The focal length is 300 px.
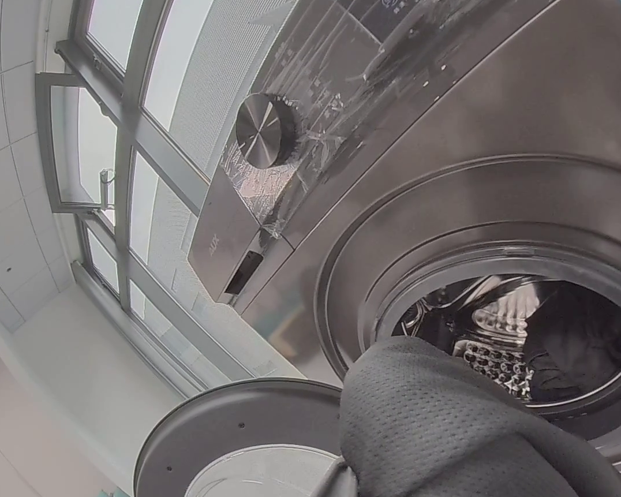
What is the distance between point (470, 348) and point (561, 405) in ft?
0.86

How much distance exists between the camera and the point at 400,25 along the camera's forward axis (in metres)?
0.15

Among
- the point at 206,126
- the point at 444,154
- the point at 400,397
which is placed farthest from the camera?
the point at 206,126

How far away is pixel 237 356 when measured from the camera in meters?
2.63

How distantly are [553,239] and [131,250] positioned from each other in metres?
3.05

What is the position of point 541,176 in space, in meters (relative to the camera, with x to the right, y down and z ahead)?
(0.139, -0.051, 0.152)

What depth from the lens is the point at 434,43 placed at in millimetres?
146

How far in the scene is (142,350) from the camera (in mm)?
3474

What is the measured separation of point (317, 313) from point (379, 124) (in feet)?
0.73

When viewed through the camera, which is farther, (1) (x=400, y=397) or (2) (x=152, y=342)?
(2) (x=152, y=342)

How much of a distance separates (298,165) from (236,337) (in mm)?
2342

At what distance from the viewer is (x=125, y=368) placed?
334.6 centimetres

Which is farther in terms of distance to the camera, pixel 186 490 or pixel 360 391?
pixel 186 490

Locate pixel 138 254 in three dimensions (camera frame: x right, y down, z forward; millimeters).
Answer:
(-1547, 16, 2572)

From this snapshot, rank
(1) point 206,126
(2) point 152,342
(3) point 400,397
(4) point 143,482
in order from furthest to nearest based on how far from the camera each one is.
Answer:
1. (2) point 152,342
2. (1) point 206,126
3. (4) point 143,482
4. (3) point 400,397

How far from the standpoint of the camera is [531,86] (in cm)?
12.9

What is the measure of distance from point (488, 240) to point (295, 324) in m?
0.26

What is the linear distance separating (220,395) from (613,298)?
42.8 centimetres

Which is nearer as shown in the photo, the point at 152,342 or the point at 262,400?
the point at 262,400

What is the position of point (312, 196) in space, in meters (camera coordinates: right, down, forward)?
(0.001, -0.043, 0.253)

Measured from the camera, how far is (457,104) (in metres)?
0.16

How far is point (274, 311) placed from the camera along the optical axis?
392 mm

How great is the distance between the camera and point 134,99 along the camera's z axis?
149.8cm
